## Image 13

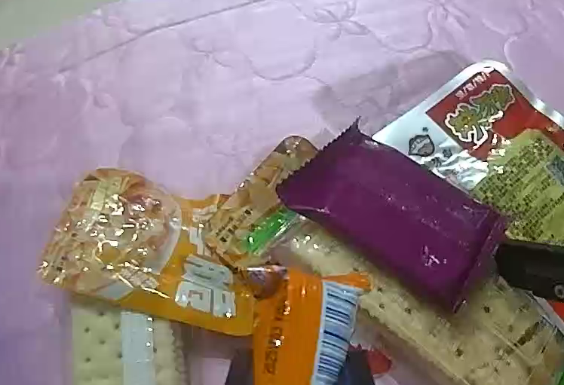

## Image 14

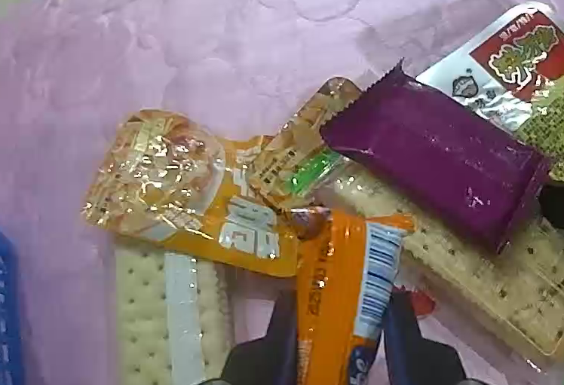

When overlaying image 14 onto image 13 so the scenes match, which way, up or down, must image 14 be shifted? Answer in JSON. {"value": "down"}
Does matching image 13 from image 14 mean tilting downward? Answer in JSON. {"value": "no"}
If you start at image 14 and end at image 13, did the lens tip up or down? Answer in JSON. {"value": "up"}
